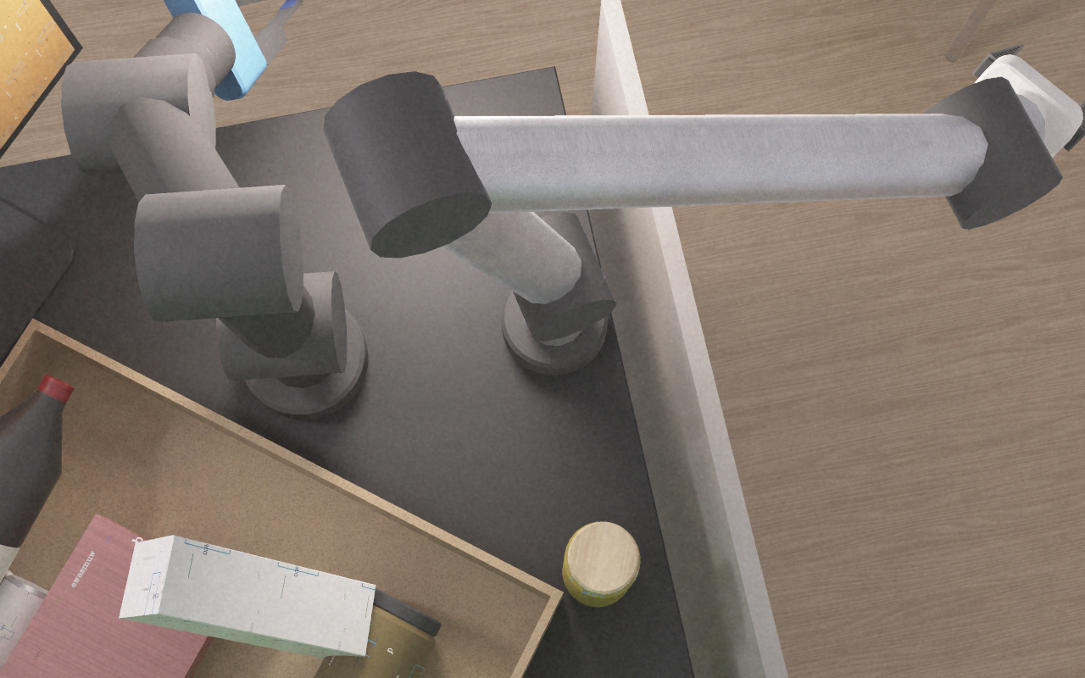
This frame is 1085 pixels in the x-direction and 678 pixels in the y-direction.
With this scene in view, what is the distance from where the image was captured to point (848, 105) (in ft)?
8.016

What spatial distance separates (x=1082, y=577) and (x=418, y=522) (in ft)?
4.774

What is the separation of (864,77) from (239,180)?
4.811ft

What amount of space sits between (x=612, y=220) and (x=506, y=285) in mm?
540

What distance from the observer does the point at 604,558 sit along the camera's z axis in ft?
3.777

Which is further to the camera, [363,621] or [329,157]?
[329,157]

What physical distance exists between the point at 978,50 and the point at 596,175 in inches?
73.08

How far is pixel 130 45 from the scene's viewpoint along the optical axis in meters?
2.476

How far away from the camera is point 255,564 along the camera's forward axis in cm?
111.1

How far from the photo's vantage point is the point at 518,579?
3.964ft

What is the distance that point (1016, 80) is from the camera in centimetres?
111.4

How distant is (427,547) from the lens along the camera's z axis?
1288 mm

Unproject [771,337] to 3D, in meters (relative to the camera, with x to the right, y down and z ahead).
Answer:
(0.419, -0.002, 2.314)

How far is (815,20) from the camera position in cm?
249.4

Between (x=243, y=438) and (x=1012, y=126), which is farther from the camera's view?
(x=243, y=438)

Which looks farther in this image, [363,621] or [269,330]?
[363,621]

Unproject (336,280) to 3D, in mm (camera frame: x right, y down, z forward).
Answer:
(-199, -57, 1224)
